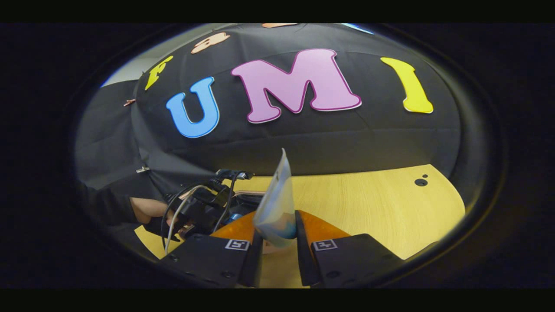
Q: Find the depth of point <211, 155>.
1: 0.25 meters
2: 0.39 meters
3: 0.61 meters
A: 3
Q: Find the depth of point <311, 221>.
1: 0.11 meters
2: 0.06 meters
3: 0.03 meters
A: 1
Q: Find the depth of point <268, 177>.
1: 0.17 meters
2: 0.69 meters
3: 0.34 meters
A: 2
